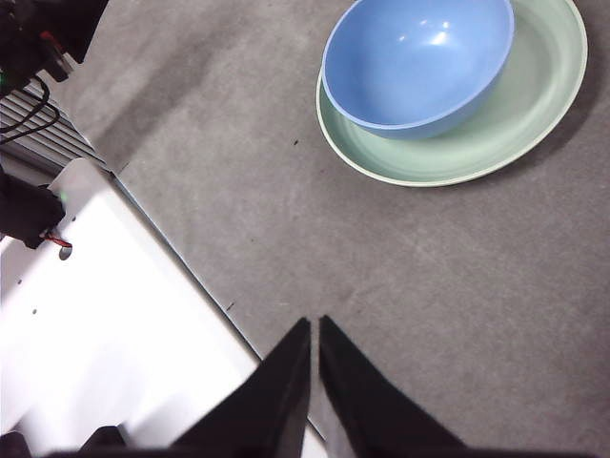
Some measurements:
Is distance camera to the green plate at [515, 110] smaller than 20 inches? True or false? true
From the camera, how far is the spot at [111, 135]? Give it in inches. 19.9 inches
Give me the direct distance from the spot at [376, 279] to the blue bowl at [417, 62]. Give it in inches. 7.3 inches
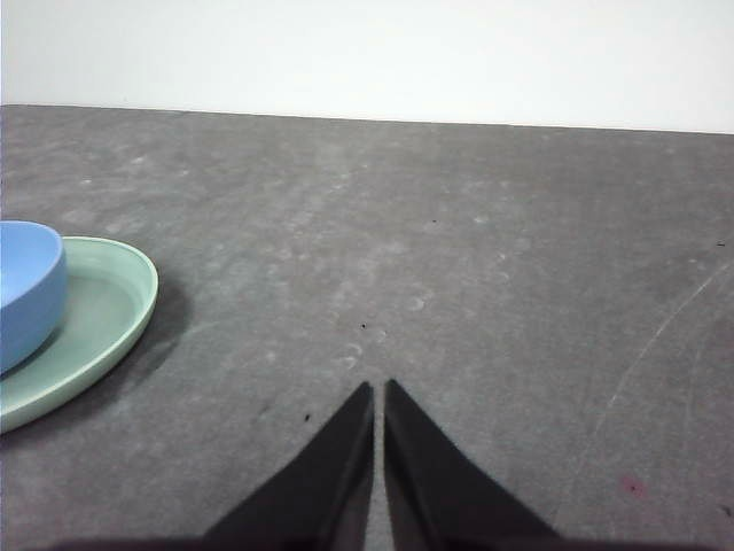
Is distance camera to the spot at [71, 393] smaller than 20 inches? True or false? true
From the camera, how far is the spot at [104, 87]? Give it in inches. 31.6 inches
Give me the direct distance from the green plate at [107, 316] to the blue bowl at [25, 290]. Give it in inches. 3.0 inches
